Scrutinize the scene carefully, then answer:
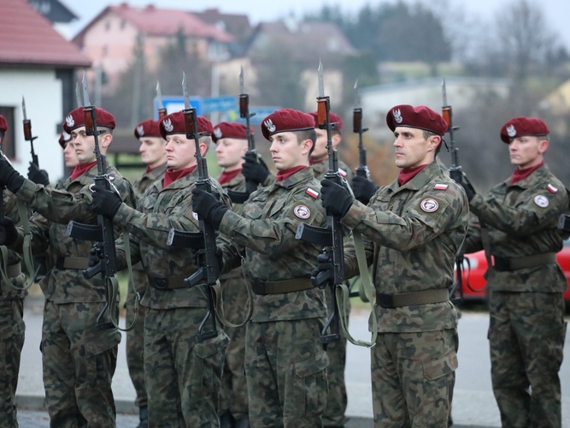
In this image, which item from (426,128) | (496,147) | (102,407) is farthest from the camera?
(496,147)

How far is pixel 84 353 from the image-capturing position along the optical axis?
42.0ft

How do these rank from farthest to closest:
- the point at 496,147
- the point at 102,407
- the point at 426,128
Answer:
the point at 496,147
the point at 102,407
the point at 426,128

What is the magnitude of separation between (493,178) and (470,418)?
59.4m

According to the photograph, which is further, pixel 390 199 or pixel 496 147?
pixel 496 147

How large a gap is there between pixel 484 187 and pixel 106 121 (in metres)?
59.3

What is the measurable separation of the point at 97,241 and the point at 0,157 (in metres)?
0.97

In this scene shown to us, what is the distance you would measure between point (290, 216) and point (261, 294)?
0.57 meters

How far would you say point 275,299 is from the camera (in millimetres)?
11679

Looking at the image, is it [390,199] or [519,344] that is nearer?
[390,199]

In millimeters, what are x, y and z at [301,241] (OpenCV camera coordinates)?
(100, 170, 11593)

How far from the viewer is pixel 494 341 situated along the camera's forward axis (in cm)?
1418

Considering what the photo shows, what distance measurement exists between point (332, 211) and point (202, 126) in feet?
10.7

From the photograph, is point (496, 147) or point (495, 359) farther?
point (496, 147)

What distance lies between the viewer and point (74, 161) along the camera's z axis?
14.3 metres

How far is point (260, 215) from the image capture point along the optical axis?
12.0 m

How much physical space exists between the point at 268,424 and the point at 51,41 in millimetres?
25662

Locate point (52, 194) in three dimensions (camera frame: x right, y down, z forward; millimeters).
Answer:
(-1519, -126, 12371)

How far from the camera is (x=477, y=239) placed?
14.7 meters

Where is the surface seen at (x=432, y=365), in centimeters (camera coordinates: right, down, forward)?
(82, 84, 1053)

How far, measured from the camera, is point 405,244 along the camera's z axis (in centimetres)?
1027

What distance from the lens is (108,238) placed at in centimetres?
1231

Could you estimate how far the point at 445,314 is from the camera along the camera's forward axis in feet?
35.2
